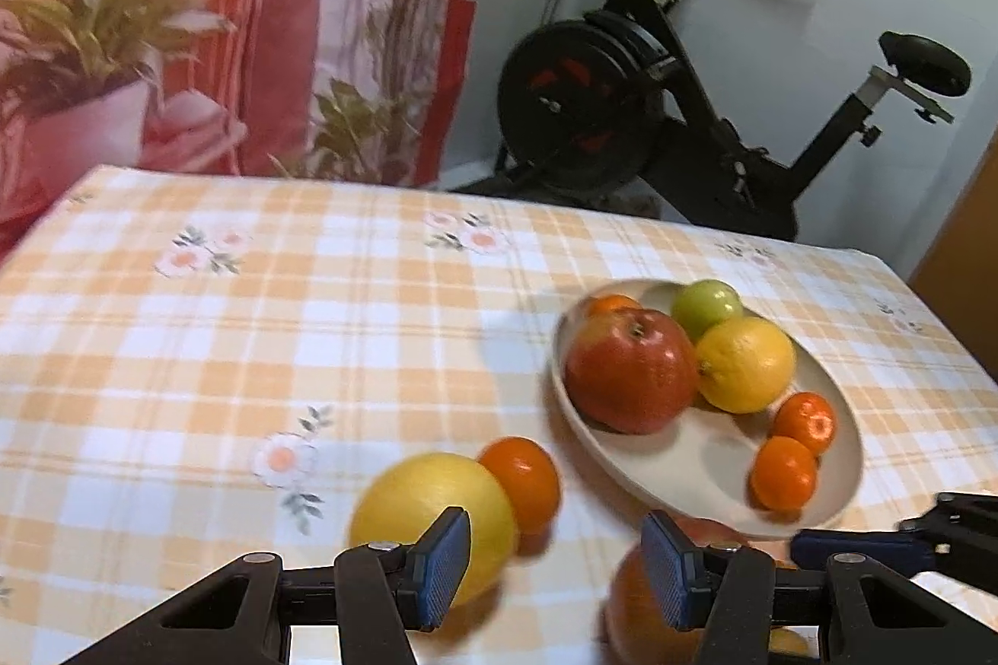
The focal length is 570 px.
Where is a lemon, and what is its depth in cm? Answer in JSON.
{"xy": [744, 357], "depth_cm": 28.9}
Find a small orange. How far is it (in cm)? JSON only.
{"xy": [782, 470], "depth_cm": 26.6}
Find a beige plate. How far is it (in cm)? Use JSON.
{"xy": [693, 467], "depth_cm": 28.8}
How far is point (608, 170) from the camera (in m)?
1.353
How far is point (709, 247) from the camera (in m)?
0.498
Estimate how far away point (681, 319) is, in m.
0.346
